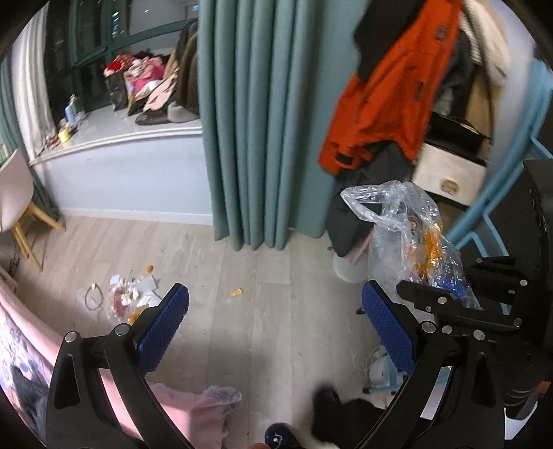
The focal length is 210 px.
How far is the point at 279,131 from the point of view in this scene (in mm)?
644

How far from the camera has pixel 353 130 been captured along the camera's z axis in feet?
1.41

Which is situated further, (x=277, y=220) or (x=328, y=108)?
(x=277, y=220)

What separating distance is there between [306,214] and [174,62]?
3.551 feet

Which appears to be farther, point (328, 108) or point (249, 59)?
point (328, 108)

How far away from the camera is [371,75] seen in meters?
0.37

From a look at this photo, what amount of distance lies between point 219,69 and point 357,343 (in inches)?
44.78

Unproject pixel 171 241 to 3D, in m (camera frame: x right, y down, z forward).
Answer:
(-0.570, 0.087, 1.087)

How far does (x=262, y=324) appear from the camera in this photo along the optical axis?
2.758 ft

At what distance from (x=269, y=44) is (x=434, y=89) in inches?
17.14

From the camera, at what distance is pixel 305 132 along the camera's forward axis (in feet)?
2.39

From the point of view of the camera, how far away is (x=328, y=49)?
49.4 centimetres

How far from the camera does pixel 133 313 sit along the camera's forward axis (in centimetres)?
77.2

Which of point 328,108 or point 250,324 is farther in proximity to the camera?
point 250,324

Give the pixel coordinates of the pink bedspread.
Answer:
[114,390]

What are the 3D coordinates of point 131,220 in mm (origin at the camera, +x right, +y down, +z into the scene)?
(-923, -29, 1154)

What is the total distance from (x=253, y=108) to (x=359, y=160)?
34.7 centimetres

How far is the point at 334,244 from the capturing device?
0.86 m

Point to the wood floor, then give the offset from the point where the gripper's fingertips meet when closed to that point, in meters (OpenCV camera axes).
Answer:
(276,269), offset (0.009, 0.181, 0.899)
